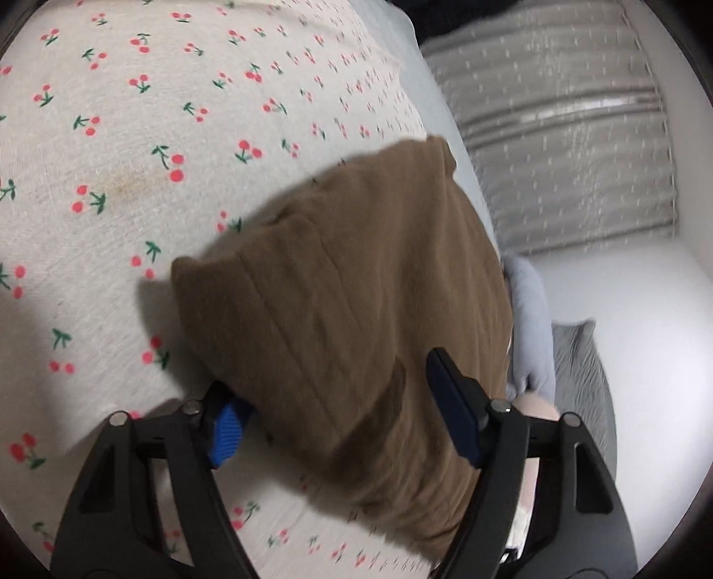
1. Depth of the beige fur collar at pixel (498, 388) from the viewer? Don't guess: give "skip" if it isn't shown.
skip
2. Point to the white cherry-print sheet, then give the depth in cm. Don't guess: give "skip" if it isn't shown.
(134, 134), 7.2 centimetres
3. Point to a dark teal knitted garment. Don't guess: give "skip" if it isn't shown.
skip
